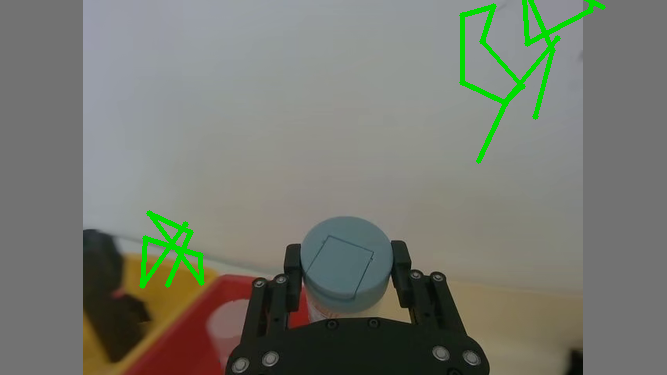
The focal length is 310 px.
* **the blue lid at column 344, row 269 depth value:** 152 millimetres
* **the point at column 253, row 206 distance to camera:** 433 millimetres
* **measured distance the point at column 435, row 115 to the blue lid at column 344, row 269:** 214 millimetres
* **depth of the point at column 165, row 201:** 503 millimetres
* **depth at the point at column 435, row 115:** 305 millimetres
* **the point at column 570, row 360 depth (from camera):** 321 millimetres
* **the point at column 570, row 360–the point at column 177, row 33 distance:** 566 millimetres
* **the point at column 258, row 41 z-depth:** 331 millimetres
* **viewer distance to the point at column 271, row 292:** 144 millimetres
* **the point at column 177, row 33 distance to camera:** 360 millimetres
